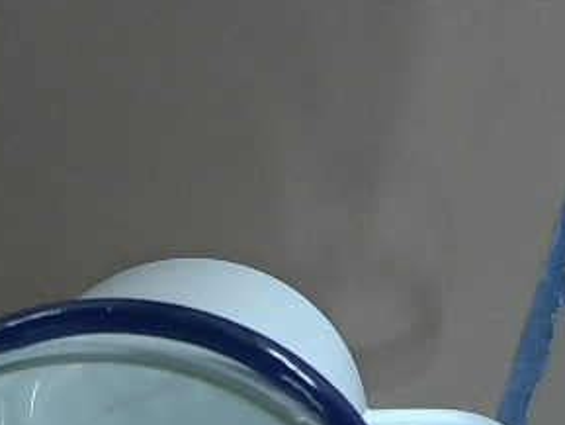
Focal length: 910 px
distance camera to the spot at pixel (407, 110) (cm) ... 25
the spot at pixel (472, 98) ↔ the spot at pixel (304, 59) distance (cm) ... 5
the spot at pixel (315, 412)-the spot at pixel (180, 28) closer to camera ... spot at pixel (315, 412)
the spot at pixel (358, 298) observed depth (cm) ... 26
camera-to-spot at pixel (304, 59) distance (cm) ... 26
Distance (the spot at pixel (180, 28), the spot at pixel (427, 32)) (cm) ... 7
